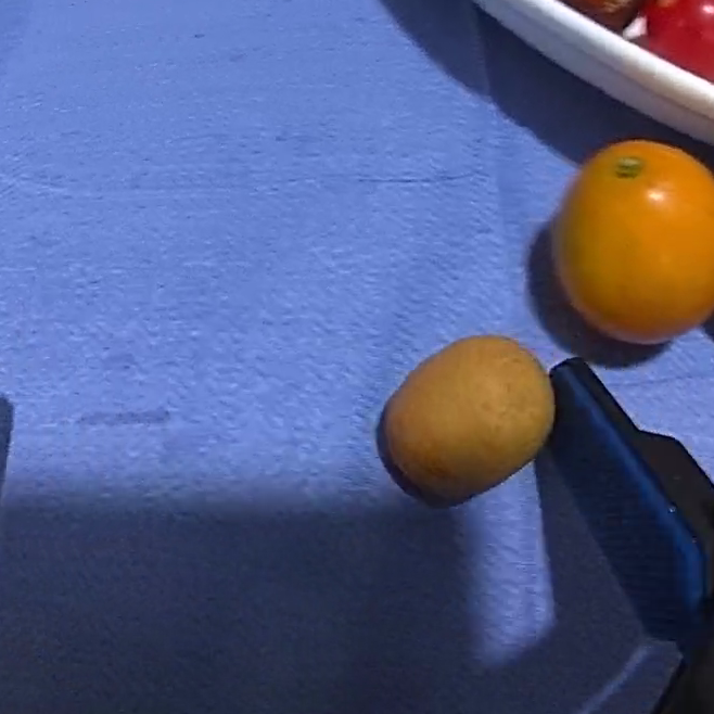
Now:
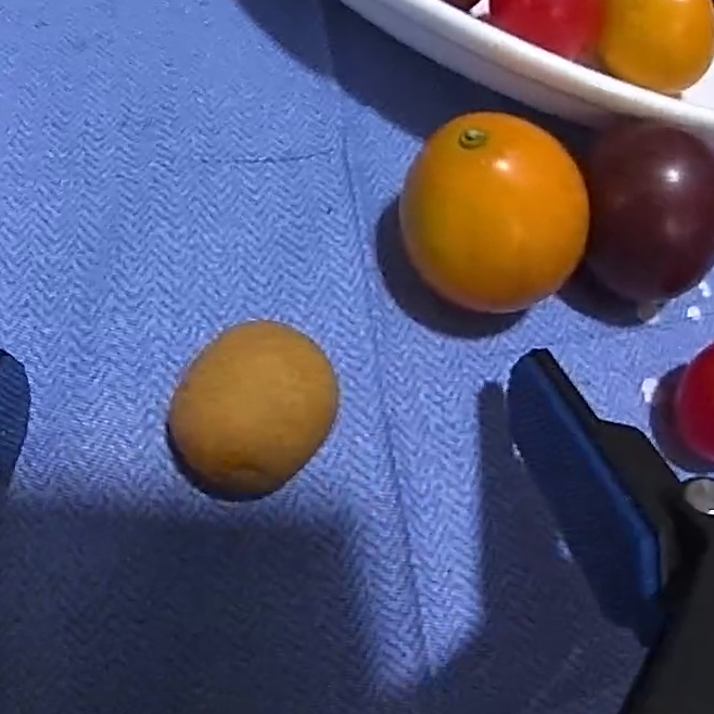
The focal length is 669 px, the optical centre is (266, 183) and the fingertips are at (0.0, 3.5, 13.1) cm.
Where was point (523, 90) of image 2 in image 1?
[677, 118]
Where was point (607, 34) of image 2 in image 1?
out of view
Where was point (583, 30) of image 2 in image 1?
out of view
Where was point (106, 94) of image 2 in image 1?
[263, 108]
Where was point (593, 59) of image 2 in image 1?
out of view
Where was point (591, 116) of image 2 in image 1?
out of view
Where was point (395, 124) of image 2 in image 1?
[549, 147]
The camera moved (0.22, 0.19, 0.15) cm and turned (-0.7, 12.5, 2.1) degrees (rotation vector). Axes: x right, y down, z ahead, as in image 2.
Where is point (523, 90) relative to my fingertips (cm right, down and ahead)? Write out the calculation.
Match in image 1: (677, 118)
Lens distortion: too large to triangulate
Estimated depth ≈ 14.2 cm
Right of the camera ≈ 5.8 cm
Down from the camera ≈ -2.1 cm
Offset = (right, down, depth) − fingertips = (5.8, -2.1, 14.2) − (0.0, 3.5, 13.1) = (5.8, -5.6, 1.1) cm
Is that point where the fingertips would close? no
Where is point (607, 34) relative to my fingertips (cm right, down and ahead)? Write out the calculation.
Match in image 1: out of view, so can't triangulate
Estimated depth ≈ 15.9 cm
Right of the camera ≈ 9.1 cm
Down from the camera ≈ -4.0 cm
Offset = (right, down, depth) − fingertips = (9.1, -4.0, 15.9) − (0.0, 3.5, 13.1) = (9.1, -7.5, 2.8) cm
Is that point where the fingertips would close? no
